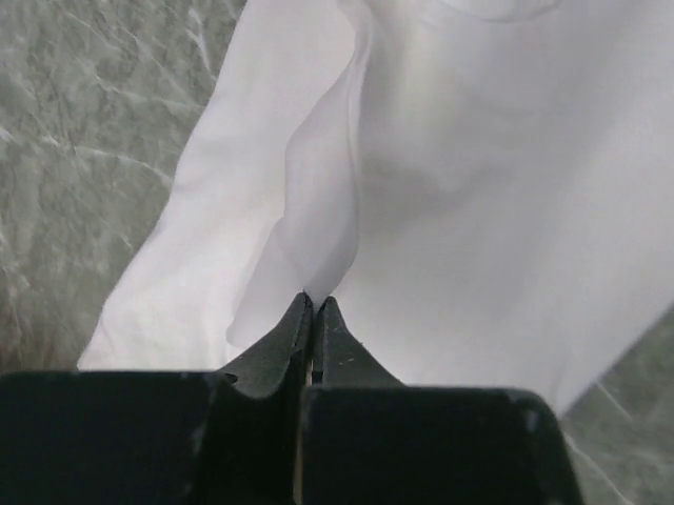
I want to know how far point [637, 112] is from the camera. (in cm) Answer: Roughly 16.3 cm.
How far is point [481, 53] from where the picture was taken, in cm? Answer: 16.8 cm or so.
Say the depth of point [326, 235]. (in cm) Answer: Point [326, 235] sits about 19.6 cm away.
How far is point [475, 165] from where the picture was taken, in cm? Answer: About 18.1 cm.
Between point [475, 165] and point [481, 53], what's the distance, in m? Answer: Roughly 0.046 m.
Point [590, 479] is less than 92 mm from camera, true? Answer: no
